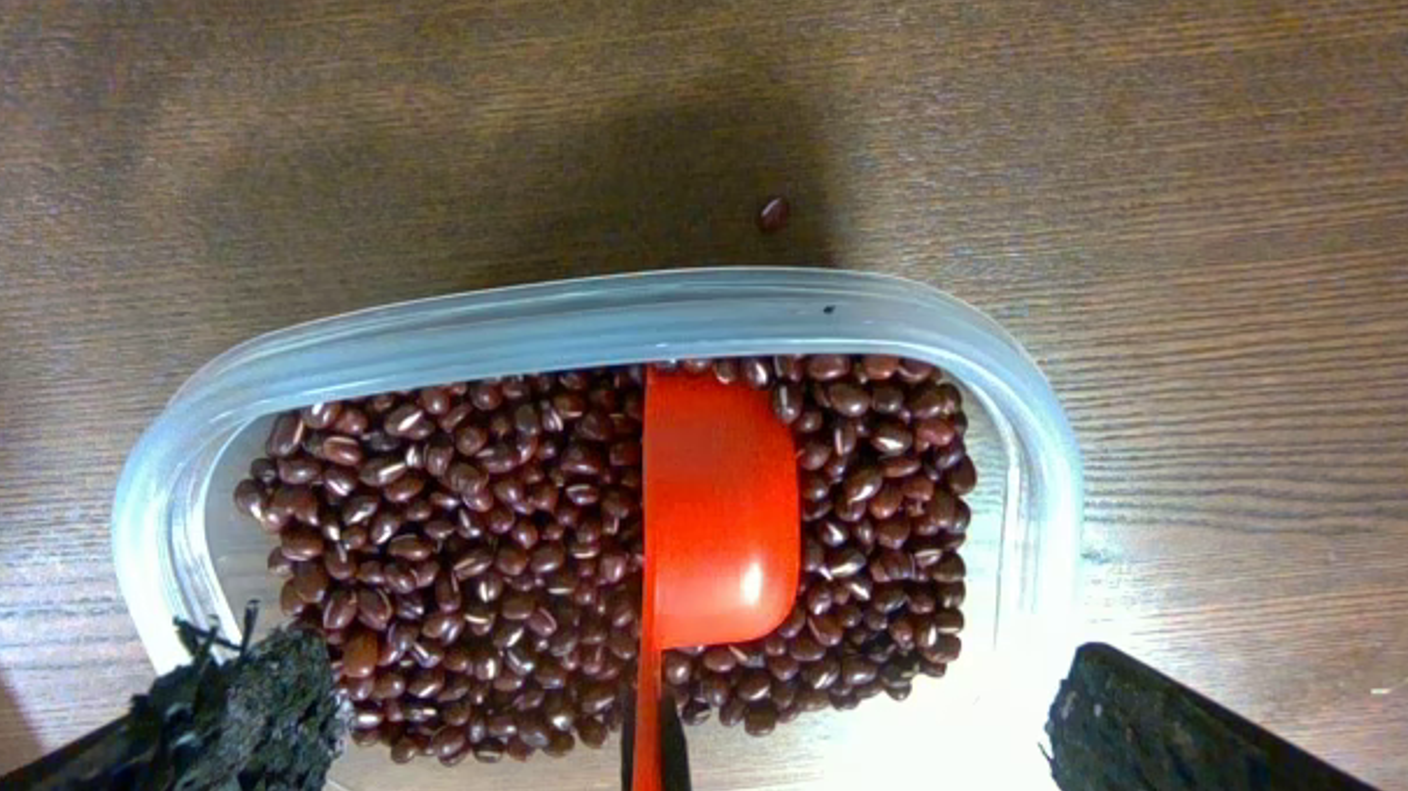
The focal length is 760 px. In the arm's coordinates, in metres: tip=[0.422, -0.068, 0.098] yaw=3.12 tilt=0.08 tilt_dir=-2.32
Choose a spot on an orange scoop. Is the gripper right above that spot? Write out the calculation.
Orange scoop: pixel (720, 445)
Going straight down, the gripper lands at: (693, 510)
Error right in the image ≈ 0.005 m
Error up in the image ≈ 0.010 m
Image right, in the arm's axes = (cos(yaw), sin(yaw)) = (cos(3.12), sin(3.12)) = (-1.000, 0.022)
Image up, in the arm's axes = (-sin(yaw), cos(yaw)) = (-0.022, -1.000)
Move = error right · image right + error up · image up = 0.005 · (-1.000, 0.022) + 0.010 · (-0.022, -1.000) = (-0.005, -0.010) m
Goal = tip + move = (0.422, -0.068) + (-0.005, -0.010) = (0.417, -0.078) m
Length of the move = √((-0.005)² + (-0.010)²) = 0.011 m
Lined up (within 0.02 m)? 0.011 < 0.02, so yes
